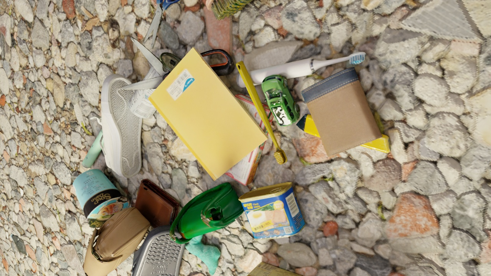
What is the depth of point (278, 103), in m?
0.568
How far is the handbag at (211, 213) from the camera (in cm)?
68.2
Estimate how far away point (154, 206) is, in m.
0.813
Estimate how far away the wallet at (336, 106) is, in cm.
53.4
